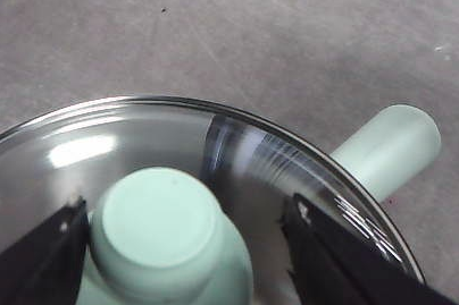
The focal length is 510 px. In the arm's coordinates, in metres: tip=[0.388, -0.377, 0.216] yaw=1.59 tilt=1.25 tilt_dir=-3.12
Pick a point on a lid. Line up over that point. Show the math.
Lid: pixel (69, 153)
Where the gripper would land: (192, 212)
Offset right in the image ≈ -0.044 m
Offset up in the image ≈ 0.054 m
Image right, in the arm's axes = (cos(yaw), sin(yaw)) = (cos(1.59), sin(1.59)) = (-0.019, 1.000)
Image up, in the arm's axes = (-sin(yaw), cos(yaw)) = (-1.000, -0.019)
Move = offset right × image right + offset up × image up = -0.044 × (-0.019, 1.000) + 0.054 × (-1.000, -0.019) = (-0.053, -0.045) m
Goal = tip + move = (0.388, -0.377) + (-0.053, -0.045) = (0.335, -0.422) m
Length of the move = √((-0.053)² + (-0.045)²) = 0.070 m
Lined up before moving (within 0.02 m)? 0.070 ≥ 0.02, so no
